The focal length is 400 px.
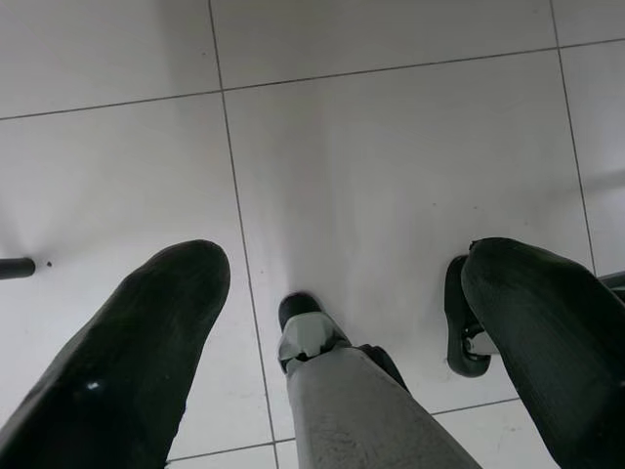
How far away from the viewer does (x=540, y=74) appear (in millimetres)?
657

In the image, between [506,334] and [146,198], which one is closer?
[506,334]

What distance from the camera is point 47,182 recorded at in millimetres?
608

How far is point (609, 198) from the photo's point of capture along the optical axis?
0.656 metres

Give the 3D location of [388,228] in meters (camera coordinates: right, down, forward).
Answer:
(0.112, -0.010, 0.635)

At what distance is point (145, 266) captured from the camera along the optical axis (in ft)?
0.272

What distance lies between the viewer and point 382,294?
0.628 m

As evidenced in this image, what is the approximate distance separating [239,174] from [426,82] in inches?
13.32

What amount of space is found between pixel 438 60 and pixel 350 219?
30.2cm

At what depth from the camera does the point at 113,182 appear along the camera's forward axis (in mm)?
611

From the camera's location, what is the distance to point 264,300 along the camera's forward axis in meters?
0.620

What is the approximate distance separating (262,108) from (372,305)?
359 millimetres

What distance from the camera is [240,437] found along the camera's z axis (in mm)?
611

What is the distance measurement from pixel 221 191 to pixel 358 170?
0.221 metres

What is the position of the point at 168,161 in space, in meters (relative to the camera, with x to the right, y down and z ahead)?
(-0.235, -0.114, 0.618)

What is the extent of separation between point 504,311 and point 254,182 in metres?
0.568

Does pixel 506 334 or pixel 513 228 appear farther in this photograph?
pixel 513 228

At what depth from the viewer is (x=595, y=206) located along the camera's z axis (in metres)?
0.654

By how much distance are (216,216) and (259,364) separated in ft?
0.790

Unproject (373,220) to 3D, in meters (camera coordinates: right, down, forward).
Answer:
(0.088, -0.023, 0.634)
